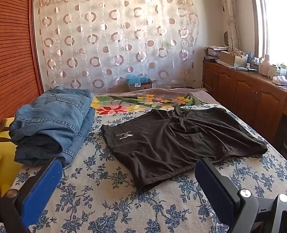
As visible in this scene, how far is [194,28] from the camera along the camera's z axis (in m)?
1.995

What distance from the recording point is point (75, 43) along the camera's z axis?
6.075 feet

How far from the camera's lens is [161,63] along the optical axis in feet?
7.136

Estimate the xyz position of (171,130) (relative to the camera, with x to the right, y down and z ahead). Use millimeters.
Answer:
(77, 39, 442)

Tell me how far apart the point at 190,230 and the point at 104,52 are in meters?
2.156

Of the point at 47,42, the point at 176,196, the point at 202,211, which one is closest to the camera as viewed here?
the point at 202,211

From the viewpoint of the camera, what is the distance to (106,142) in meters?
0.408

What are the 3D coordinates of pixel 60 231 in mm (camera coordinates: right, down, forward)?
(-130, 190, 184)

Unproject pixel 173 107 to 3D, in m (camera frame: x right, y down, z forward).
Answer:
(0.244, -0.079, 1.297)

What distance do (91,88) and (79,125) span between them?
193.2cm

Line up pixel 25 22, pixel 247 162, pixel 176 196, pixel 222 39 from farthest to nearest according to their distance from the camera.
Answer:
pixel 222 39 > pixel 25 22 > pixel 247 162 > pixel 176 196

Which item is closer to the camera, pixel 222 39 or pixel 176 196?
pixel 176 196

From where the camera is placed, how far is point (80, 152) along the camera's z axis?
14.70 inches

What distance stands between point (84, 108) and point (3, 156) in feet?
1.405

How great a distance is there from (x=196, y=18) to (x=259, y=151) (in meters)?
2.273

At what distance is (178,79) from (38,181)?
237.0 cm

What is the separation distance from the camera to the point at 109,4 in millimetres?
1702

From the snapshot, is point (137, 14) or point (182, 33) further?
point (182, 33)

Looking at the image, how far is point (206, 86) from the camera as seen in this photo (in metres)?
2.310

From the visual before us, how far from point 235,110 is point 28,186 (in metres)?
1.996

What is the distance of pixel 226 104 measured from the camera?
185.0cm

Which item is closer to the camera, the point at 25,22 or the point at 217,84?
the point at 25,22

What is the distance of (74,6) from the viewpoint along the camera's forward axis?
161.8 cm
